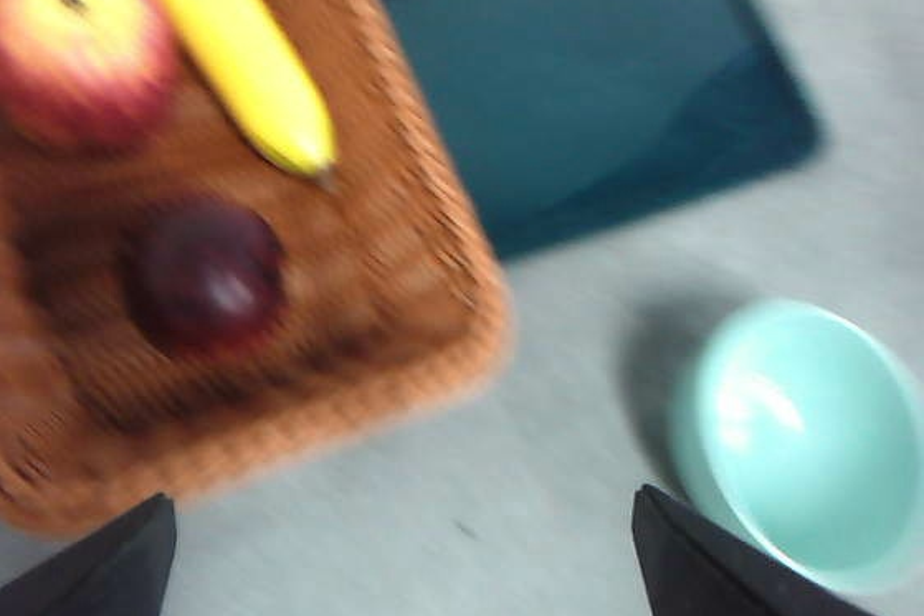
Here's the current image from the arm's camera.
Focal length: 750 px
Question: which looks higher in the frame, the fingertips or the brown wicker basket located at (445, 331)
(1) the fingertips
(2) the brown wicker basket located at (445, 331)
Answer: (2) the brown wicker basket located at (445, 331)

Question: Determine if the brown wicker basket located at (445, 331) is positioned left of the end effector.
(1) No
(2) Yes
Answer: (1) No

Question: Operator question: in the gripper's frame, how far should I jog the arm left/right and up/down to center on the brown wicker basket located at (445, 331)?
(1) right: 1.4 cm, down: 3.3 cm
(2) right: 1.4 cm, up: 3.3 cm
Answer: (1) right: 1.4 cm, down: 3.3 cm

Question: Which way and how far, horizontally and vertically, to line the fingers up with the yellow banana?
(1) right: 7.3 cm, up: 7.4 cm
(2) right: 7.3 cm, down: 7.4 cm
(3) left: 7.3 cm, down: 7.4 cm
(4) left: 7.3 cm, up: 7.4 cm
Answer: (4) left: 7.3 cm, up: 7.4 cm

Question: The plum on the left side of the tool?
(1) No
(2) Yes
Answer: (2) Yes

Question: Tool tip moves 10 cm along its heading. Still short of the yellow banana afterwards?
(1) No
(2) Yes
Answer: (2) Yes

